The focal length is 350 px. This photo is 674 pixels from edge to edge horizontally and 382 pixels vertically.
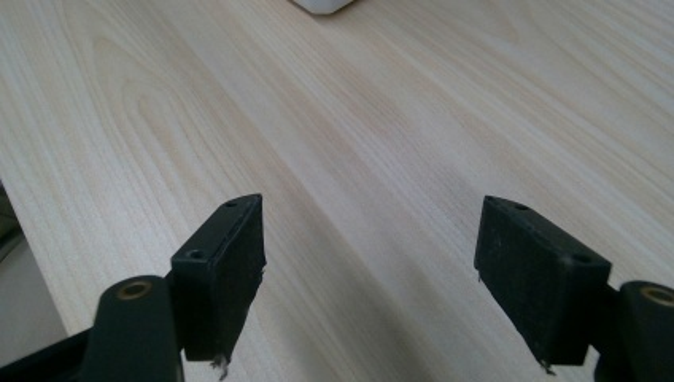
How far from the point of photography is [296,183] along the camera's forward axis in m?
0.150

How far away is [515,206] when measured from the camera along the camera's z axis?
8.9 centimetres

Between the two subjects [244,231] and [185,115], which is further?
[185,115]

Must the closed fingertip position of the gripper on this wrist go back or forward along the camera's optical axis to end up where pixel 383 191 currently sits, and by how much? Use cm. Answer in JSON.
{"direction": "forward", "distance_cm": 3.6}

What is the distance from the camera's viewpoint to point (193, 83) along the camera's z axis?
0.172m

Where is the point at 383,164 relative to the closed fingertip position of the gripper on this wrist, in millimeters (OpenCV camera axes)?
(12, -18, 40)

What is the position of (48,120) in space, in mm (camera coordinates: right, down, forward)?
(-140, -34, 167)

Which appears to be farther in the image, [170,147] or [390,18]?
[390,18]

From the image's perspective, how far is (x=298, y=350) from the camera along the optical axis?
126mm

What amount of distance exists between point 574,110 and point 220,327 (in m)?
0.176

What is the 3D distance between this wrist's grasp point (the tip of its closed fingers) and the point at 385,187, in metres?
0.039

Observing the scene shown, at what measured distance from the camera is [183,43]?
18.2cm

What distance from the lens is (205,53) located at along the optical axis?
17.9 centimetres

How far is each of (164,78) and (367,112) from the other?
104 millimetres

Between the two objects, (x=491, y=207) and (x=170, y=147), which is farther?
(x=170, y=147)

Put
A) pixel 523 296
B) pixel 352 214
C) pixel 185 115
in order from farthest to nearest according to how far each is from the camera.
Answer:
1. pixel 185 115
2. pixel 352 214
3. pixel 523 296

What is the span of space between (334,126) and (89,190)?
0.113 m

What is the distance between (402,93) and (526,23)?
0.081 meters

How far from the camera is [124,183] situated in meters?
0.153

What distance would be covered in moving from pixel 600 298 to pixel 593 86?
14.2cm

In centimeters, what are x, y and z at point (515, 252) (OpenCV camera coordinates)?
(4.2, 1.5, 8.1)

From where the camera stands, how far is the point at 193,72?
174mm

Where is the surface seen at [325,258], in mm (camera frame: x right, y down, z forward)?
(-5, 27, 138)

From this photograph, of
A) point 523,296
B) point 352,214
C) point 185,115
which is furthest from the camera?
point 185,115

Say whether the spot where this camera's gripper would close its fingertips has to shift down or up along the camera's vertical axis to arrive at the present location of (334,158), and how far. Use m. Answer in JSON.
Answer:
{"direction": "up", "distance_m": 0.021}

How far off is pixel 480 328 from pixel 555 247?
0.233 ft

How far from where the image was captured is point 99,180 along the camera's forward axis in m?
0.154
